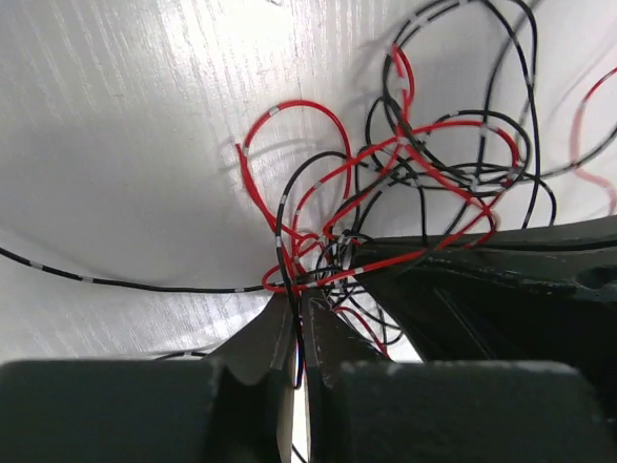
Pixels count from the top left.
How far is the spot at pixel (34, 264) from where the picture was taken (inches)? 4.1 inches or so.
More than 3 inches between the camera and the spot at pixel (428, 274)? Yes
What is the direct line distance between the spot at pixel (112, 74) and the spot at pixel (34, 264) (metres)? Roughly 0.054 metres in a straight line.
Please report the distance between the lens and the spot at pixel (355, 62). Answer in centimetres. Close to 11.9 centimetres.
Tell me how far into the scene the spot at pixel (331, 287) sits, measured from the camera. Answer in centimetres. The camera is 15.0 centimetres from the spot at pixel (331, 287).
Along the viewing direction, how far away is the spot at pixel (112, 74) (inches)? Somewhere near 3.7 inches.
